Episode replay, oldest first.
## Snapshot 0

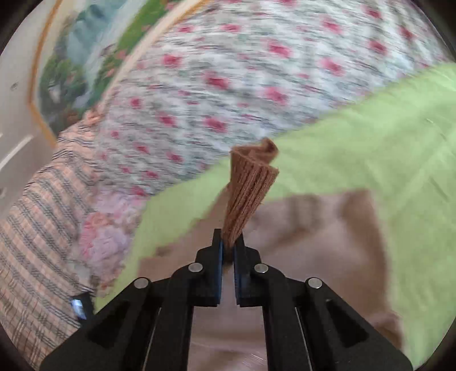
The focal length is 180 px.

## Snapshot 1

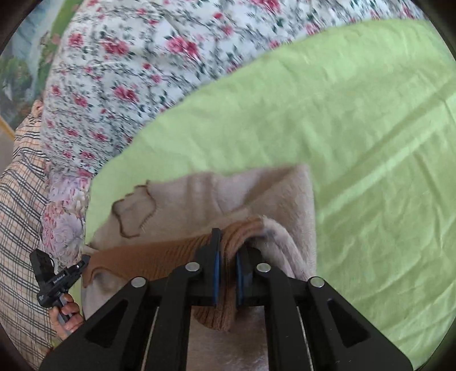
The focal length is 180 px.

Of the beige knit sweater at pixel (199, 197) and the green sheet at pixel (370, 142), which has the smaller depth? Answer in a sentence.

Of the beige knit sweater at pixel (199, 197) and the green sheet at pixel (370, 142), the one in front from the camera's view is the green sheet.

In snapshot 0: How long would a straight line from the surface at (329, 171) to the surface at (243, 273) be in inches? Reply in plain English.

Straight-line distance, the surface at (329, 171) to the surface at (243, 273): 9.6 inches.

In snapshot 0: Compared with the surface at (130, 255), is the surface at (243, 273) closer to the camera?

yes

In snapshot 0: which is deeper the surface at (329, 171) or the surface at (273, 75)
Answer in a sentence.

Of the two, the surface at (329, 171) and the surface at (273, 75), the farther is the surface at (273, 75).

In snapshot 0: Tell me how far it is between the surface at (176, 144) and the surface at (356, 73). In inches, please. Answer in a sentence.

The distance separating the surface at (176, 144) and the surface at (356, 73) is roughly 18.1 inches.

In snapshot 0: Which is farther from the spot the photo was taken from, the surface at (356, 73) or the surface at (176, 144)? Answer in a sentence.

Comparing the surface at (176, 144) and the surface at (356, 73), the more distant object is the surface at (176, 144).

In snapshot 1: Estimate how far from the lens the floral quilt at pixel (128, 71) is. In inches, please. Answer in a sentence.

The camera is separated from the floral quilt at pixel (128, 71) by 8.6 inches.

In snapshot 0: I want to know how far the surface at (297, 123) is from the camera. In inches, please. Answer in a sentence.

The surface at (297, 123) lies at roughly 12.9 inches from the camera.

